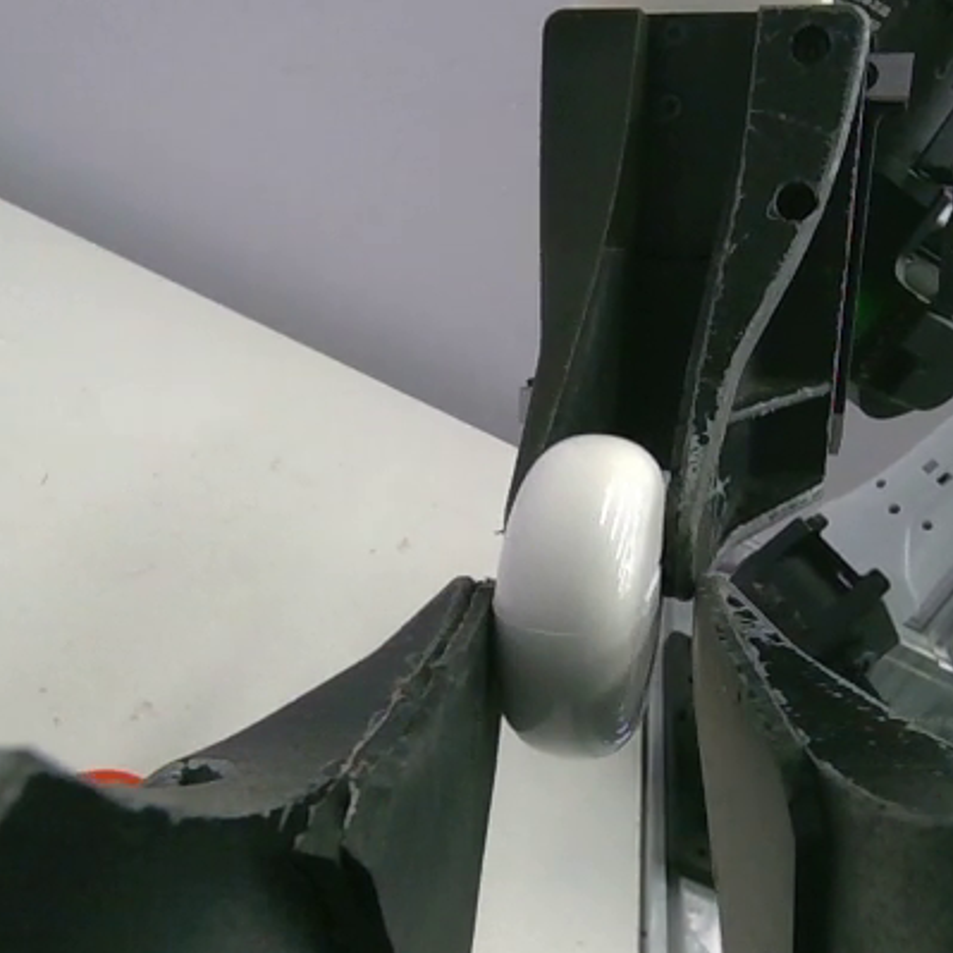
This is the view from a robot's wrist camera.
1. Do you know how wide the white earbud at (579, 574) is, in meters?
0.023 m
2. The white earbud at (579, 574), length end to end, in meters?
0.045 m
